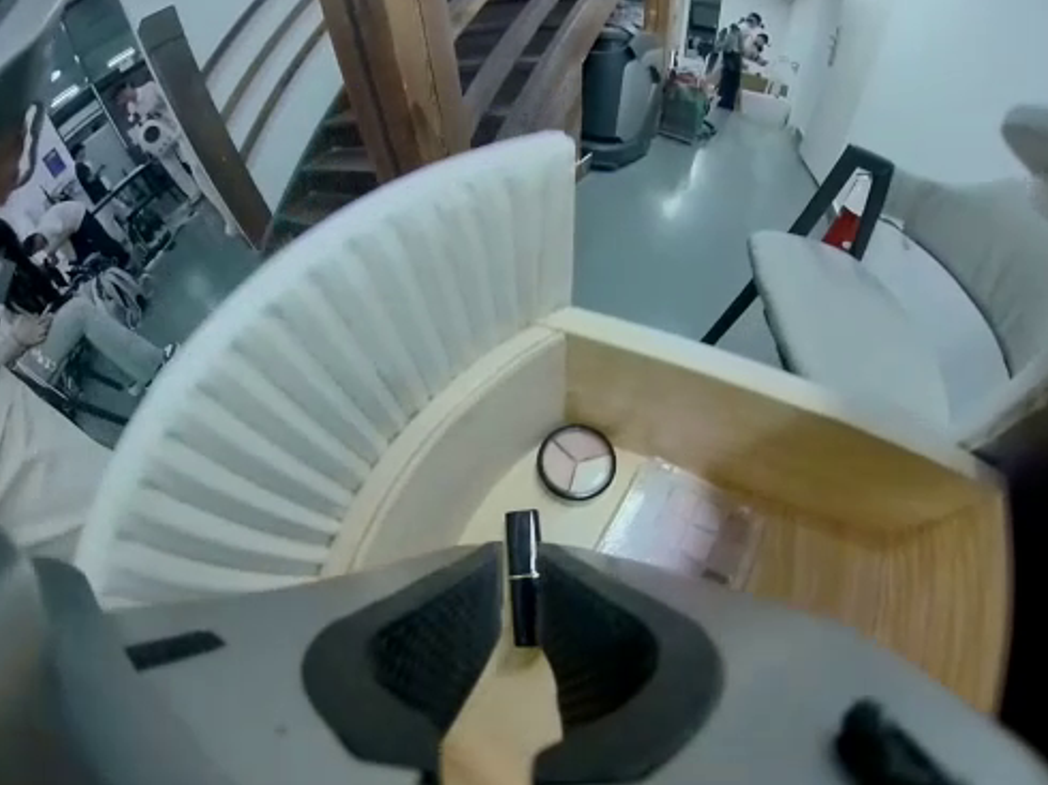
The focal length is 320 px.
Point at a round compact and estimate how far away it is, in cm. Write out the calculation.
Pixel: (576, 463)
Opposite edges: (535, 463), (614, 463)
Size in the image = 614 − 535 = 79 px
Real size ≈ 5.0 cm
Distance from the camera = focal length × real size / size in the image = 320 × 5.0 / 79 = 20.3 cm
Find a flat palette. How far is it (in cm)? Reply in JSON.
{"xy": [679, 531], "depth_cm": 17.7}
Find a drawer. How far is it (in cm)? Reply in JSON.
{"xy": [771, 418], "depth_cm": 12.2}
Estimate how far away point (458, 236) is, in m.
0.089
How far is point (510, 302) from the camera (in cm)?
12.3
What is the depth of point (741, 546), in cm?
16.6
